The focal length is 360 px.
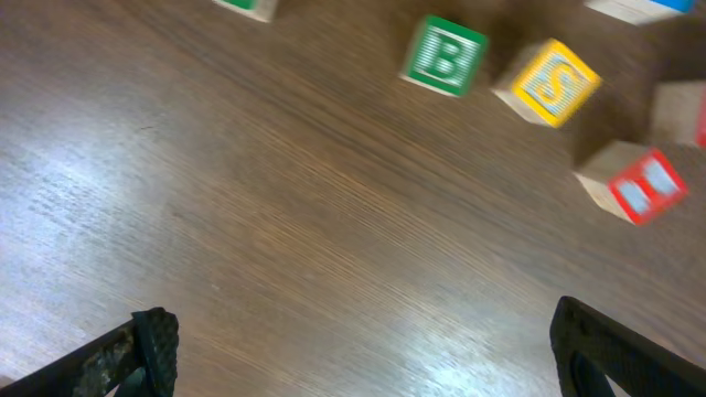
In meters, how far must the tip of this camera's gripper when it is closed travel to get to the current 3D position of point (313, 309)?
0.167

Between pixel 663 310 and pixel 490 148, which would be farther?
pixel 663 310

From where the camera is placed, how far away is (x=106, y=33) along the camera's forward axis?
0.688ft

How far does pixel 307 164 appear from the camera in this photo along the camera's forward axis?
224 millimetres

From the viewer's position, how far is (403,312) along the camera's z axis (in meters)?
0.250

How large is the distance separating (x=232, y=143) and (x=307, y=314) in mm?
129

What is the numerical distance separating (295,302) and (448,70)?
0.180 metres

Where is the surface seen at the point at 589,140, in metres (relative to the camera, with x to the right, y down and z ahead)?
(0.139, -0.035, 0.209)

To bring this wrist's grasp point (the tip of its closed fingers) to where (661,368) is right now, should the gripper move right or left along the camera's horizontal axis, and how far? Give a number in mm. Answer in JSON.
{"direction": "right", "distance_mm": 52}

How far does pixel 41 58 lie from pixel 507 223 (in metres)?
0.305

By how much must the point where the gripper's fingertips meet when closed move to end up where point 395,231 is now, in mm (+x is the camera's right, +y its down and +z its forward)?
(28, -13, 138)

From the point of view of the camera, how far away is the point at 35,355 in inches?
11.13

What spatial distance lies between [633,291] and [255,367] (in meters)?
0.272

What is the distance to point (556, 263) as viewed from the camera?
23.2cm

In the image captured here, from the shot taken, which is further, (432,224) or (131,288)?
(131,288)

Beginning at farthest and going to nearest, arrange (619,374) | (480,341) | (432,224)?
(480,341), (432,224), (619,374)

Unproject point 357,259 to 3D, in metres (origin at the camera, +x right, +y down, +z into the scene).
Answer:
(0.003, 0.040, 0.241)

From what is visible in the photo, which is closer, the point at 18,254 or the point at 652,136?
the point at 652,136

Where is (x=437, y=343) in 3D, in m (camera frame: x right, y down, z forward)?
(0.060, 0.103, 0.256)

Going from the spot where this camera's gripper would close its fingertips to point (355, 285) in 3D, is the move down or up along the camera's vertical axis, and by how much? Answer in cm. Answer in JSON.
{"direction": "down", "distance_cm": 2.5}

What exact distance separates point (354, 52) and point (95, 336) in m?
0.285

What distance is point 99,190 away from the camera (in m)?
0.238

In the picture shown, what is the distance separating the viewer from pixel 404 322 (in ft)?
0.828

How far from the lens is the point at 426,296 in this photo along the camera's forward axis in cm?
24.5

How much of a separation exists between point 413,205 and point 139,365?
0.176m

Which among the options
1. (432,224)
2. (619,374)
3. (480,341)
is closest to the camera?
(619,374)

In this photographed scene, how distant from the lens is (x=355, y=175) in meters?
0.224
